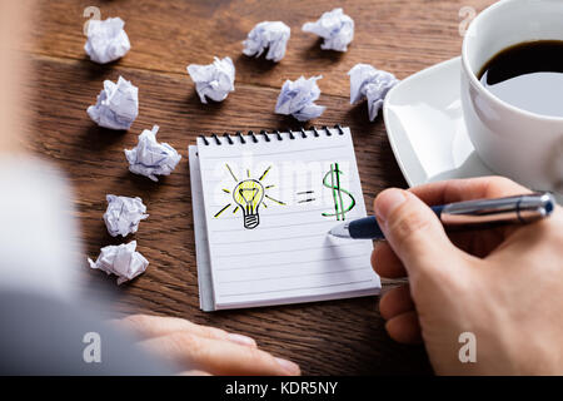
Set the gripper width for the black pen: how wide is it? (Unit: inches) Tell me briefly.

About 0.4 inches, judging by the image.

Measure the width of the spiral notepad from the image. (Unit: inches) Tell me briefly.

About 4.2 inches across.

Tell me the actual length of the notepad spiral binding. (Unit: inches) Tell me briefly.

Probably 3.5 inches.

Camera-to-black pen range? (Unit: inches) Answer in a sentence.

It's roughly 20.8 inches from the lens.

